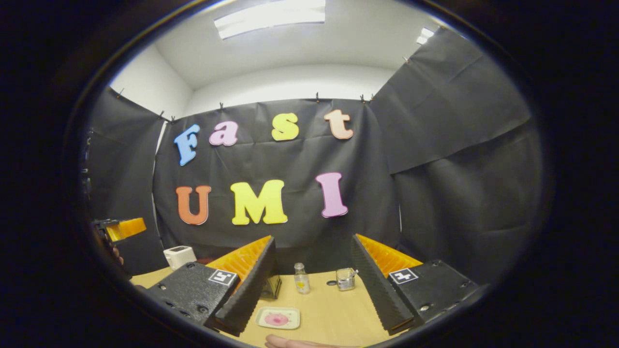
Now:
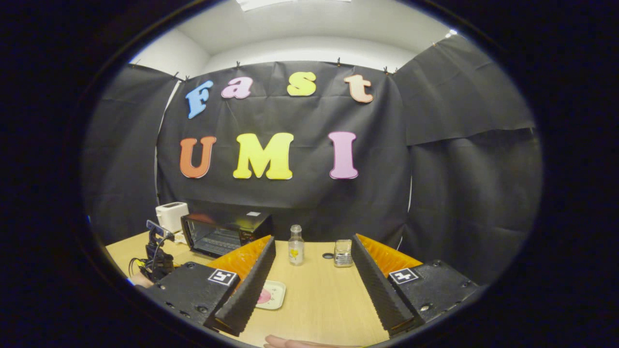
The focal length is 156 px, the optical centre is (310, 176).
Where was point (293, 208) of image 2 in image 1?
[292, 247]
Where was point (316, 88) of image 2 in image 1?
[299, 130]
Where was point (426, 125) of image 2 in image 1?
[406, 153]
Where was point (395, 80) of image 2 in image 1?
[372, 109]
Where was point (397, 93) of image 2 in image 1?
[375, 122]
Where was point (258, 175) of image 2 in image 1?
[256, 221]
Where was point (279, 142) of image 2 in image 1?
[271, 189]
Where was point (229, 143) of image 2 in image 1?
[224, 192]
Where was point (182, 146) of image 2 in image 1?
[178, 194]
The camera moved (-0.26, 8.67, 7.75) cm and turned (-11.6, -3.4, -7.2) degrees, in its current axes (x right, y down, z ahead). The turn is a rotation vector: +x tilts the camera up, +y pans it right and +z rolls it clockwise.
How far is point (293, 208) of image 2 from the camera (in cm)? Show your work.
Match in image 1: (292, 247)
Lens distortion: too large to triangulate
Depth ≈ 83.3 cm
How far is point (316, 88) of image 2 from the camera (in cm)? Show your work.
Match in image 1: (299, 130)
Lens distortion: too large to triangulate
Depth ≈ 84.6 cm
